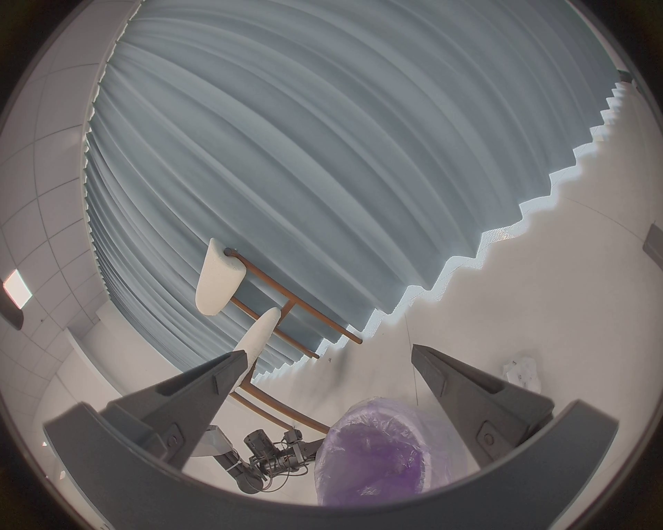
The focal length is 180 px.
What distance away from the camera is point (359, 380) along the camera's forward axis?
65.0cm

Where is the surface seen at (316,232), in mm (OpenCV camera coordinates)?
(-53, -120, 643)

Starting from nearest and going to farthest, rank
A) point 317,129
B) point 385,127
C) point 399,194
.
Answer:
1. point 385,127
2. point 317,129
3. point 399,194

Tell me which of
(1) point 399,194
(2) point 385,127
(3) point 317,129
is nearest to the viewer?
(2) point 385,127

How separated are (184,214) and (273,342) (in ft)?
2.950

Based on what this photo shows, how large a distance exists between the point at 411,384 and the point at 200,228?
1.073m

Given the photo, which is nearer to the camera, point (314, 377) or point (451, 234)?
point (451, 234)

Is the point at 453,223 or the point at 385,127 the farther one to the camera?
the point at 453,223

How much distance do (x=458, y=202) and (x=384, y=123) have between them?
1.163 ft

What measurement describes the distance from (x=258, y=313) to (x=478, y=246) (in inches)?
42.31

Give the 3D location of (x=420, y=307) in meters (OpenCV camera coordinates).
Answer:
(0.362, 0.173, 0.674)

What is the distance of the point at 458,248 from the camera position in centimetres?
59.6

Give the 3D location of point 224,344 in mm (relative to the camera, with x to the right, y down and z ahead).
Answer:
(-861, 636, 1242)

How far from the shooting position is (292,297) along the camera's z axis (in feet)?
2.389

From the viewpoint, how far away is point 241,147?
0.541 m

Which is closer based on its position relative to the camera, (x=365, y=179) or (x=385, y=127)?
(x=385, y=127)

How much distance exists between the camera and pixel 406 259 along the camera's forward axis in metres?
0.605

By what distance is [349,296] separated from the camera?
81.4 centimetres

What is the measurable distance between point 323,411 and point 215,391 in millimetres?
832

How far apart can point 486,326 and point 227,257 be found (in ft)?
2.749

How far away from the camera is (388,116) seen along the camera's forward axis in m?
0.418

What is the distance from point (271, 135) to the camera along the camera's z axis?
48.6 cm

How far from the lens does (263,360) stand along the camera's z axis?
125.9 centimetres
